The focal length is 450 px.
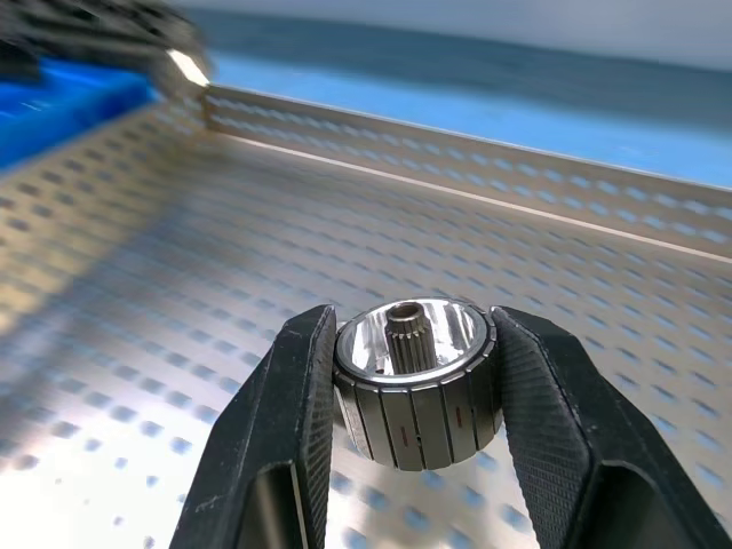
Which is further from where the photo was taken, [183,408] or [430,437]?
[183,408]

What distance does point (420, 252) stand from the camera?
247mm

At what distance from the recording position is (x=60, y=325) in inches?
8.37

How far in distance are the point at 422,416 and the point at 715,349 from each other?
0.594 ft

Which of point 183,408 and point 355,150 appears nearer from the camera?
point 183,408

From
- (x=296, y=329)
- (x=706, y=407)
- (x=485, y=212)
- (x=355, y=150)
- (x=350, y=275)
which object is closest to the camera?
(x=296, y=329)

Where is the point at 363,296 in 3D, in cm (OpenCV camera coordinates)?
(0.2, 1.0, 22.3)

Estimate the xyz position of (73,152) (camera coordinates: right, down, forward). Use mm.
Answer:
(-177, -77, 275)

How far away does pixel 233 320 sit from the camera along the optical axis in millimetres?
213

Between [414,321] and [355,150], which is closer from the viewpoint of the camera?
[414,321]

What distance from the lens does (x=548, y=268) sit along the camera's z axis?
23.3 cm

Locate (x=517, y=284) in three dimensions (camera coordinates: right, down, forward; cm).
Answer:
(7.9, 0.4, 22.6)

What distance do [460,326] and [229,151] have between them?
286 mm

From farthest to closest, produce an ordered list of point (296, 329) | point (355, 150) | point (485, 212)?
1. point (355, 150)
2. point (485, 212)
3. point (296, 329)

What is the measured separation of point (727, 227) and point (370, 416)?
0.25 metres

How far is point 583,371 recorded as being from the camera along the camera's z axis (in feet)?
0.23

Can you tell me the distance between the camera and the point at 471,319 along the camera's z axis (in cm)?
9.3

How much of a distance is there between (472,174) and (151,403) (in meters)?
0.22

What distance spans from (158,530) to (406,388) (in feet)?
0.39

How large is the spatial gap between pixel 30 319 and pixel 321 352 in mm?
205

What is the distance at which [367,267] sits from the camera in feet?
0.78

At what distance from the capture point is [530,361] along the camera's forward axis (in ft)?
0.25

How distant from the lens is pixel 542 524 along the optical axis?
0.230 ft
